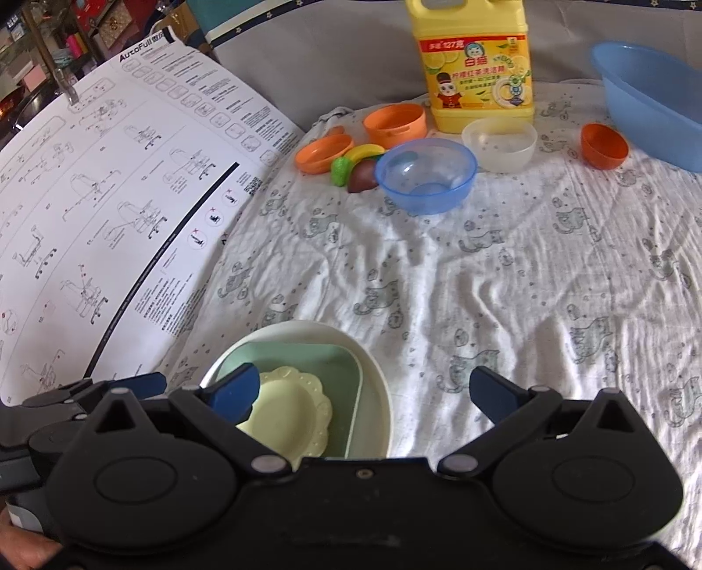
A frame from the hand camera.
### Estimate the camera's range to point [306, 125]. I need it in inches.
26.1 inches.

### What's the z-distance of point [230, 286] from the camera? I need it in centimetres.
37.5 centimetres.

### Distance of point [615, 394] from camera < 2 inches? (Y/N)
N.

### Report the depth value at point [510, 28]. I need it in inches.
10.5 inches.

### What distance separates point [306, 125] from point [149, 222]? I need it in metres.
0.418 metres.

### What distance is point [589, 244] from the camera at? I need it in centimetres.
25.1 centimetres.

